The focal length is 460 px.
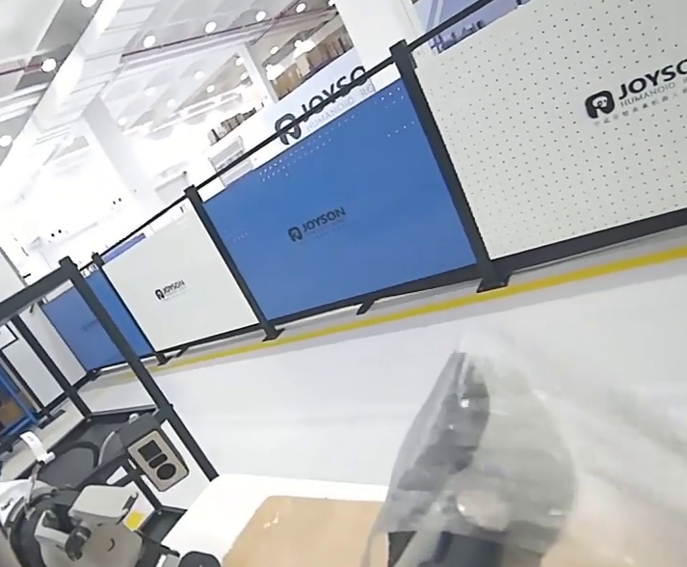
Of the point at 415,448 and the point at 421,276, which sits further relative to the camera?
the point at 421,276

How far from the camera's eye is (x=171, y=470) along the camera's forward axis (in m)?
0.368

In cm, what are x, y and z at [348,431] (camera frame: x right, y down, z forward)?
(1.5, 56.3, 173.1)

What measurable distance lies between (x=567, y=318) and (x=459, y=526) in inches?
77.37

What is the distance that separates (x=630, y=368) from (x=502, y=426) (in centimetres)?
164.5

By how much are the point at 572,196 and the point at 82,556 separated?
2.088m

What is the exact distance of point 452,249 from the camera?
2262 millimetres

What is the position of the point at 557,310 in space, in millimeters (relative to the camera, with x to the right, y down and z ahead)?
(778, 123, 1951)

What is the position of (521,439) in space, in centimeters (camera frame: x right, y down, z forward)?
(2.9, 2.7, 8.4)

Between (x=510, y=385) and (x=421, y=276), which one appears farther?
(x=421, y=276)

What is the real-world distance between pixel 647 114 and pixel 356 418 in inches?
56.78

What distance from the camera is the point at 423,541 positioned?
0.076 metres

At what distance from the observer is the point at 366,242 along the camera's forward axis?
7.814ft

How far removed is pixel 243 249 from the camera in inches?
104.40

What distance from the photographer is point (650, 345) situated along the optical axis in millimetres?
1569

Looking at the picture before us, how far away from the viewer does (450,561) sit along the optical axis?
0.070 meters

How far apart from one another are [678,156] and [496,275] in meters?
0.731

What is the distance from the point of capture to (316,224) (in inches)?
94.82

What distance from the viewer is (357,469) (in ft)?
4.958

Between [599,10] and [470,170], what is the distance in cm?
63.5
